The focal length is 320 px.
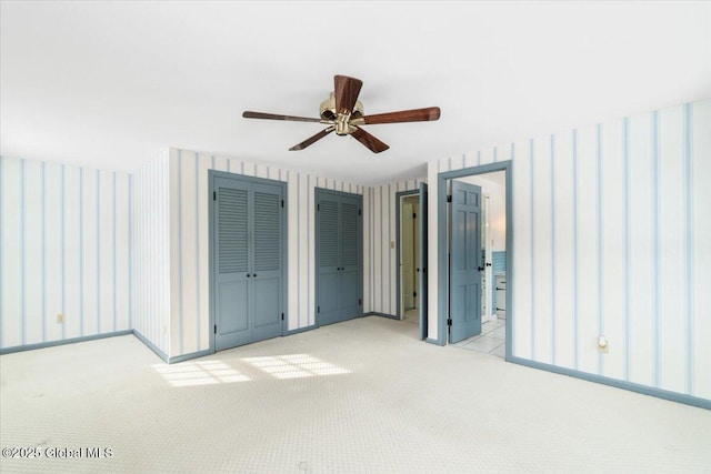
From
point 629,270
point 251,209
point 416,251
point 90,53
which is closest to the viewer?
point 90,53

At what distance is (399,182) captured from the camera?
17.6 feet

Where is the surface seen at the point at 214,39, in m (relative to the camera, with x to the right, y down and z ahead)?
(-0.73, -1.03, 1.66)

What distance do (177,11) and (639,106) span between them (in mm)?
3202

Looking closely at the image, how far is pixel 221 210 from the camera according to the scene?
3.86 meters

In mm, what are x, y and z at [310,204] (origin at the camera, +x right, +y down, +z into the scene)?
(-686, -491, 4859)

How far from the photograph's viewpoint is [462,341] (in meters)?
4.17

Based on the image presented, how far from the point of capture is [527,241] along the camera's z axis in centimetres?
327

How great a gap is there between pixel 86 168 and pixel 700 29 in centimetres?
603

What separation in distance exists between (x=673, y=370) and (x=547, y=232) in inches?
55.1

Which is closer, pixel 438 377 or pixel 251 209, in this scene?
pixel 438 377

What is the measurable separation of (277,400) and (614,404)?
104 inches

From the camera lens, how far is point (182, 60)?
184 centimetres

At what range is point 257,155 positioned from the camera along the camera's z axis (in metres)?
3.79

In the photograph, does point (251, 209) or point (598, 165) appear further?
point (251, 209)

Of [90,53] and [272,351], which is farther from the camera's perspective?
[272,351]

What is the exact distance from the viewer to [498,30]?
5.32 feet

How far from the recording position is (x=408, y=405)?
97.9 inches

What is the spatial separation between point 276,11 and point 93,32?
0.95 m

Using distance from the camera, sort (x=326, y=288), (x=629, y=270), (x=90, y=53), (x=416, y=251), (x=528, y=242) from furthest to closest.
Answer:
1. (x=416, y=251)
2. (x=326, y=288)
3. (x=528, y=242)
4. (x=629, y=270)
5. (x=90, y=53)

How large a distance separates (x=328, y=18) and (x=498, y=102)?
1509mm

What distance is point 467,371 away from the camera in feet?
10.4

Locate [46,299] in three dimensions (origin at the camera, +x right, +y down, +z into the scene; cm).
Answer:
(-388, 78, 400)
